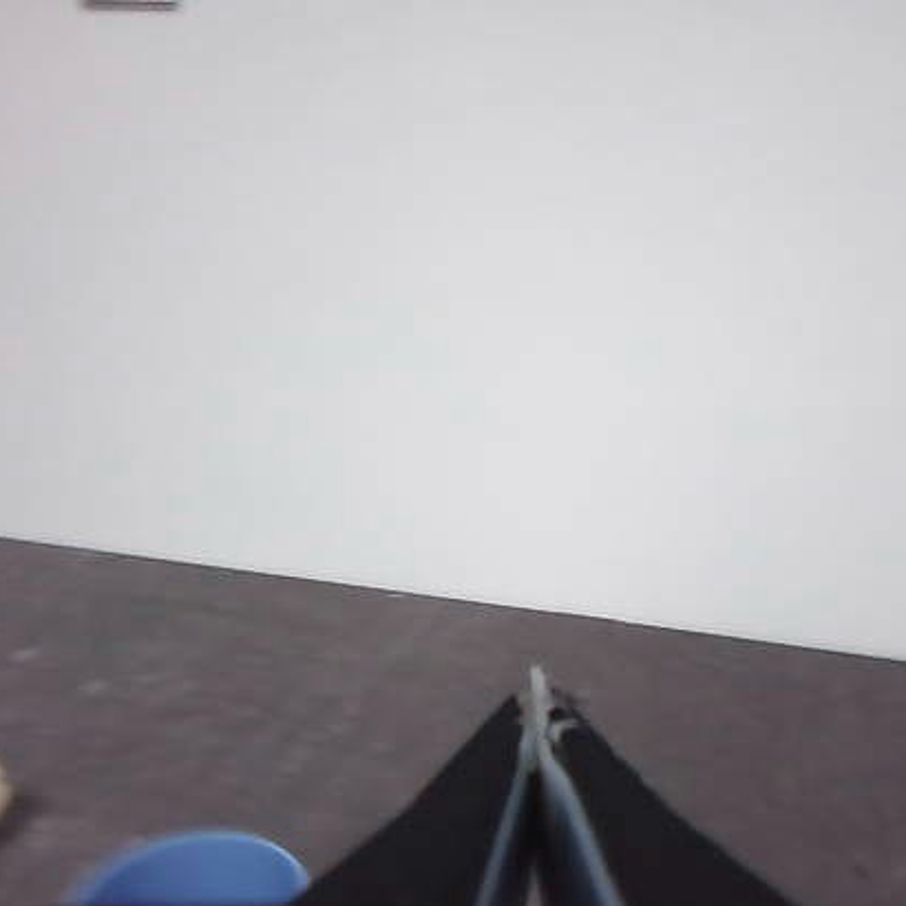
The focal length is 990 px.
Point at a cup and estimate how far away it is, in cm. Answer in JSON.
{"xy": [186, 871], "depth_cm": 37.3}
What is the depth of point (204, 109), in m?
0.734
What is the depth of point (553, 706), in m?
0.126
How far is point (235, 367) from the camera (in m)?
0.806
